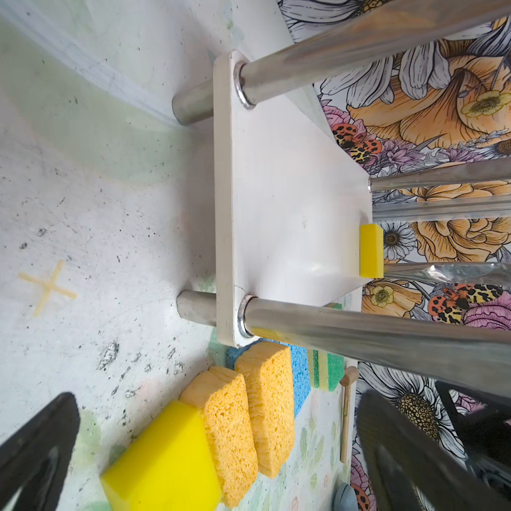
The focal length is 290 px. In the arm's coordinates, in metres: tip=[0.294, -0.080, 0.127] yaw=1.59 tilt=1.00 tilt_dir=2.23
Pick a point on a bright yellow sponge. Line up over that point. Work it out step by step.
Bright yellow sponge: at (163, 474)
Spot straight below the gripper: (57, 348)
Gap right in the image ~ 0.057 m
Gap up in the image ~ -0.085 m
Image right, in the arm's axes = (cos(yaw), sin(yaw)) = (cos(1.59), sin(1.59)) = (-0.019, 1.000)
Image up, in the arm's axes = (-sin(yaw), cos(yaw)) = (-1.000, -0.019)
Move = gap right * image right + gap up * image up = 0.057 * (-0.019, 1.000) + (-0.085) * (-1.000, -0.019) = (0.084, 0.059) m
Goal = tip + move = (0.294, -0.080) + (0.084, 0.059) = (0.378, -0.021) m
Distance to move = sqrt(0.084**2 + 0.059**2) = 0.103 m
Lined up to begin with (within 0.02 m)? 0.103 >= 0.02, so no
